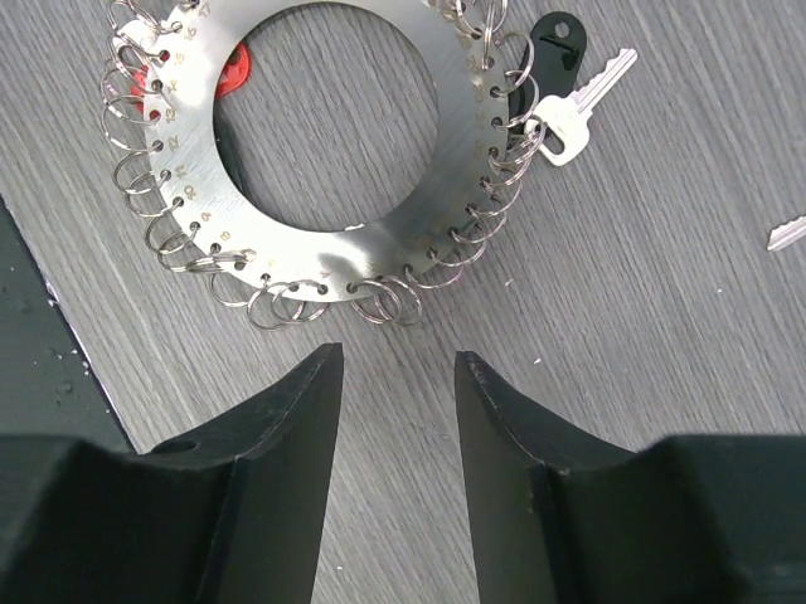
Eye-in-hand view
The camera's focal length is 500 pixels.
find the forward offset of the small silver key at (567, 116) from the fingertips along the gripper's axis
[mm]
=> 92
How far do the fingertips need to slide left or right to match up with the small silver key at (567, 116)? [mm]
=> 64 to the right
